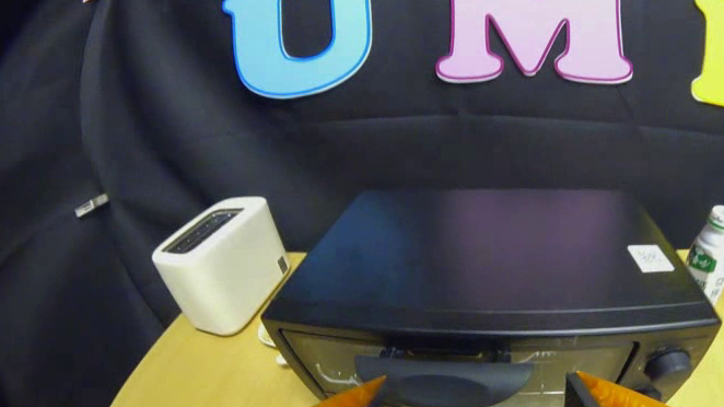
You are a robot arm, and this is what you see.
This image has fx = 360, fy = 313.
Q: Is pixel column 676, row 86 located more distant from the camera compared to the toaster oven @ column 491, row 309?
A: Yep
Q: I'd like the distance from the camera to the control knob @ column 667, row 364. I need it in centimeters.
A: The depth is 13.5 centimeters.
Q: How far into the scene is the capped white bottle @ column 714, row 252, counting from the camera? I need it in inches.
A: Depth: 9.9 inches.
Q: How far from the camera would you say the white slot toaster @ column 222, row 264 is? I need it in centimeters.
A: It's about 46.6 centimeters away.
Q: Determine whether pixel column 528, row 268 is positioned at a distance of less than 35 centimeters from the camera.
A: Yep
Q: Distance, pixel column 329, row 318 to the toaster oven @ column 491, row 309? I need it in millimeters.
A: It's about 101 millimeters.
